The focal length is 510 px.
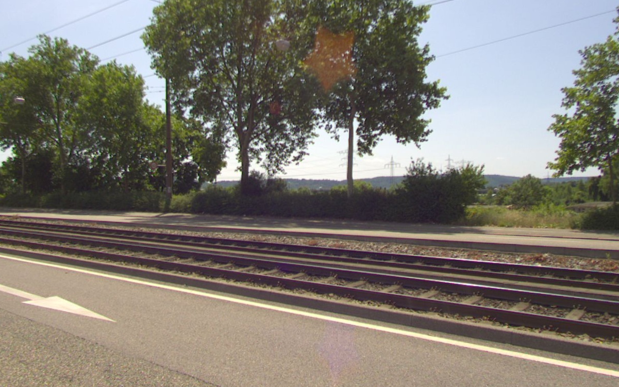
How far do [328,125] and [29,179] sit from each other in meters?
38.7

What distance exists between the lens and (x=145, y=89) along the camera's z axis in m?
43.1

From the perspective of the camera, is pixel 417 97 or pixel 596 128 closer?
pixel 596 128

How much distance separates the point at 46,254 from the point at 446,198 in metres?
19.8

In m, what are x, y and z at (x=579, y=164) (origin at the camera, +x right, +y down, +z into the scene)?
(12.00, -1.28, 23.80)

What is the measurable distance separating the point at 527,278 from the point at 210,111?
90.6ft

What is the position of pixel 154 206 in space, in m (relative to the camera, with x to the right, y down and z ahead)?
(-12.23, 1.04, 39.93)

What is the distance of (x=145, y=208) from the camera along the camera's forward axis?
40.5 meters

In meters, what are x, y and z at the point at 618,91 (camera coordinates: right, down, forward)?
(12.96, -4.19, 22.51)

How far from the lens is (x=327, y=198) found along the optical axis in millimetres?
31201

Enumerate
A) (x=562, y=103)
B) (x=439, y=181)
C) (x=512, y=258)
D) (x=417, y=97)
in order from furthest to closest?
(x=417, y=97), (x=439, y=181), (x=562, y=103), (x=512, y=258)

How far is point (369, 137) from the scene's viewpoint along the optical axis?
33678 millimetres

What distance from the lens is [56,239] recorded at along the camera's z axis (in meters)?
16.2

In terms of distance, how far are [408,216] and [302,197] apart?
736 centimetres

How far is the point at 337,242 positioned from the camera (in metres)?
14.5

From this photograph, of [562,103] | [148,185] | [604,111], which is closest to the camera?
[604,111]

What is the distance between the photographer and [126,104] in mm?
43621

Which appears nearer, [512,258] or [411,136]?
[512,258]

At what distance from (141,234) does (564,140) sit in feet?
65.2

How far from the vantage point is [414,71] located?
87.5 ft

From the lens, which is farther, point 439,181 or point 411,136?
point 411,136

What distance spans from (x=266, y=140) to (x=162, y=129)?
11348 millimetres

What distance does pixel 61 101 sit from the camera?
50.3 metres
